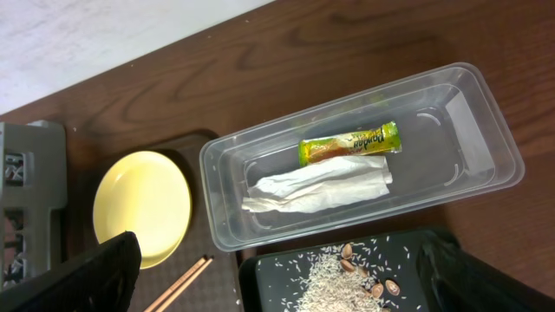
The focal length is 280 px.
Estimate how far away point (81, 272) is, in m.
0.07
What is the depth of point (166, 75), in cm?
50.4
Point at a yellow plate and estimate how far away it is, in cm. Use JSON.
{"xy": [143, 196], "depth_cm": 47.3}
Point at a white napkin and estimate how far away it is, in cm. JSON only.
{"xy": [343, 180], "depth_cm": 35.9}
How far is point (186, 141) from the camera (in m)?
0.47
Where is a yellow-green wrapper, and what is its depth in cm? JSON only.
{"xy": [367, 142], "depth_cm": 36.5}
